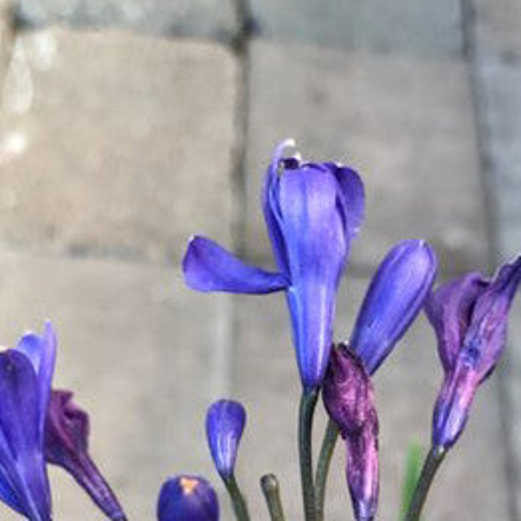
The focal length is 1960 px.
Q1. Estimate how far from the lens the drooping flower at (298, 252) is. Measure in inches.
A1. 13.7

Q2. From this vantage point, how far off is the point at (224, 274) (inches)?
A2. 14.0

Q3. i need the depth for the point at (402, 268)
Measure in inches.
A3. 14.0

